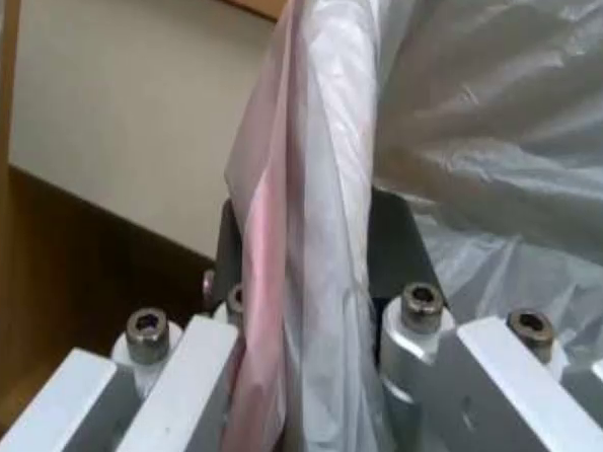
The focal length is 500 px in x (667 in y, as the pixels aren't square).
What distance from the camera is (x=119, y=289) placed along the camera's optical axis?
67.0cm

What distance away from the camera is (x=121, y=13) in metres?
0.334

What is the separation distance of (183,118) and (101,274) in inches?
13.79

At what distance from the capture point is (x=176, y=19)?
329 mm

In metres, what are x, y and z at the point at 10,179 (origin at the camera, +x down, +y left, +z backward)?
(-0.028, 0.242, -0.392)

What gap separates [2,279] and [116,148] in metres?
0.159

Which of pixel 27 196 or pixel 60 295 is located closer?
pixel 27 196

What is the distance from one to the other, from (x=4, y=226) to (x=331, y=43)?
412 millimetres

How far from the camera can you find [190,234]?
1.252 ft

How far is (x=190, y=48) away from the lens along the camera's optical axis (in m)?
0.335

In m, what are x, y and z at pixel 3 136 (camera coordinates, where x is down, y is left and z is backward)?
(-0.054, 0.241, -0.378)

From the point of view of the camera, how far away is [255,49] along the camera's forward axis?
0.329 m

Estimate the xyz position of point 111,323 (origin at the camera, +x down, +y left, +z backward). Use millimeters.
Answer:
(92, 239, -614)

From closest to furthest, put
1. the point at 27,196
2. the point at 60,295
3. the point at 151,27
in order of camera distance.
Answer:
the point at 151,27 → the point at 27,196 → the point at 60,295

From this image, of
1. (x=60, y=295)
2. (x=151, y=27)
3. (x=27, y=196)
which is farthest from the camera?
(x=60, y=295)

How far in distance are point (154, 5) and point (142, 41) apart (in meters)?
0.021

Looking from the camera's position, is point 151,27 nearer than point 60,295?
Yes

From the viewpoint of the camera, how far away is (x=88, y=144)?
1.206 feet

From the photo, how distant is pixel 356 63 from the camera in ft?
0.277

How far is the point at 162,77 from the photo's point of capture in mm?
343

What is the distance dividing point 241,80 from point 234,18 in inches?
1.26
